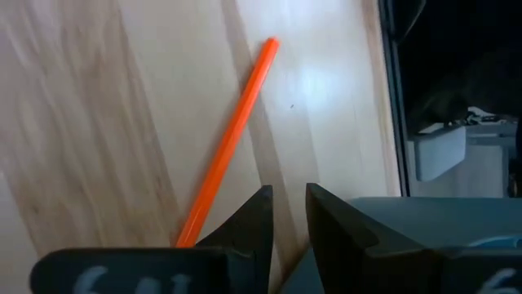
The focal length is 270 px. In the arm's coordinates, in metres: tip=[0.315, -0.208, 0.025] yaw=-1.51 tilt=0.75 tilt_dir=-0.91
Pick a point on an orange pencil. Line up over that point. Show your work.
Orange pencil: at (223, 155)
Spot straight below the gripper: (242, 189)
Error right in the image ≈ -0.014 m
Error up in the image ≈ 0.017 m
Image right, in the arm's axes = (cos(yaw), sin(yaw)) = (cos(-1.51), sin(-1.51)) = (0.061, -0.998)
Image up, in the arm's axes = (-sin(yaw), cos(yaw)) = (0.998, 0.061)
Move = error right × image right + error up × image up = -0.014 × (0.061, -0.998) + 0.017 × (0.998, 0.061) = (0.016, 0.015) m
New position = tip + move = (0.315, -0.208) + (0.016, 0.015) = (0.331, -0.193) m
Length of the move = √(0.016² + 0.015²) = 0.022 m
Lined up before the move (within 0.02 m)? 0.022 ≥ 0.02, so no
